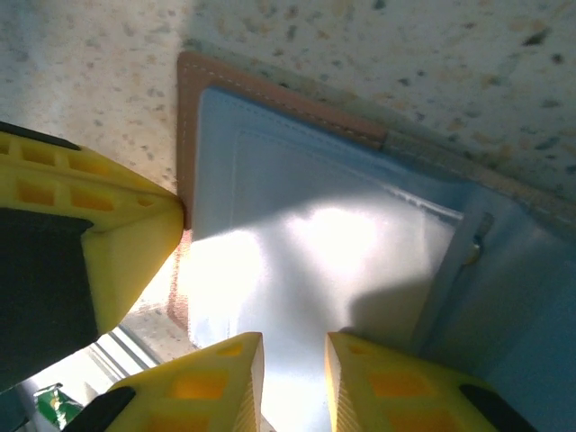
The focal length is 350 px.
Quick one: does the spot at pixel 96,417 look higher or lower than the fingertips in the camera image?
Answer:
lower
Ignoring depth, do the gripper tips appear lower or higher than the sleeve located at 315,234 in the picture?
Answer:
lower
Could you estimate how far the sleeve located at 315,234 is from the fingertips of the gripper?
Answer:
1.3 inches
